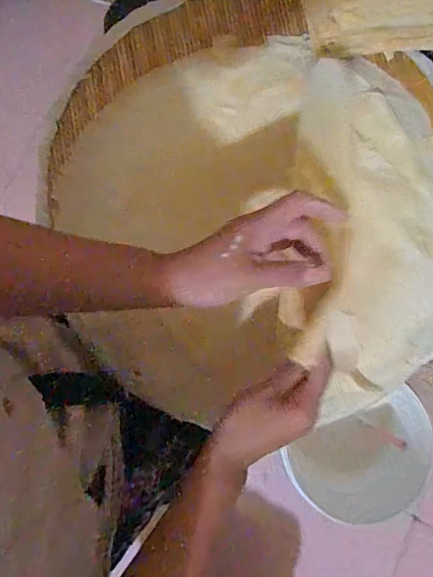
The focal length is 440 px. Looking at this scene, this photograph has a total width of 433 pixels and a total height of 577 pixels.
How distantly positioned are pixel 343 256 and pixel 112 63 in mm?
397

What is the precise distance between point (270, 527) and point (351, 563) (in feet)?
0.795

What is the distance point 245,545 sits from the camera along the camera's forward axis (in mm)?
1503

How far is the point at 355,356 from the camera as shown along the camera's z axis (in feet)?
1.748

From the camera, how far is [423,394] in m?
1.399

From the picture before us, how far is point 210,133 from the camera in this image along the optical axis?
55.0 cm

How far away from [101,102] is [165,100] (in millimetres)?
84

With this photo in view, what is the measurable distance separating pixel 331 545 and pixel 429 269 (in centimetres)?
122.6

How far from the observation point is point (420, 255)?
520 millimetres

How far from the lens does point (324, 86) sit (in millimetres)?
514

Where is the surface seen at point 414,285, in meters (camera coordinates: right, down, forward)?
(0.236, -0.010, 0.521)

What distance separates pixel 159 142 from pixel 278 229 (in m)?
0.272

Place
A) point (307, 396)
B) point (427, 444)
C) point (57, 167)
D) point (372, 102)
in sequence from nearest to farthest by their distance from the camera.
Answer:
point (307, 396), point (372, 102), point (57, 167), point (427, 444)

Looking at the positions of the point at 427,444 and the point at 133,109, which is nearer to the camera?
the point at 133,109

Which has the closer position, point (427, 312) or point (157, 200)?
point (427, 312)

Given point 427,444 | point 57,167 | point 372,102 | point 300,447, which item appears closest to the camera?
point 372,102

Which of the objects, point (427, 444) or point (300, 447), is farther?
point (300, 447)

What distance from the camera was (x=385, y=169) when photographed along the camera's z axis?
1.716 feet

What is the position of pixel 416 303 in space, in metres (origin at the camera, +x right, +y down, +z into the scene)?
(0.236, 0.012, 0.521)

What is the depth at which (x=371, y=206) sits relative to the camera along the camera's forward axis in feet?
1.754

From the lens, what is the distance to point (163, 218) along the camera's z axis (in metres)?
0.576

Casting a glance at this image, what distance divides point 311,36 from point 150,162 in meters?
0.267

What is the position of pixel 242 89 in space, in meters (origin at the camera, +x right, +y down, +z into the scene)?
(0.033, -0.264, 0.539)
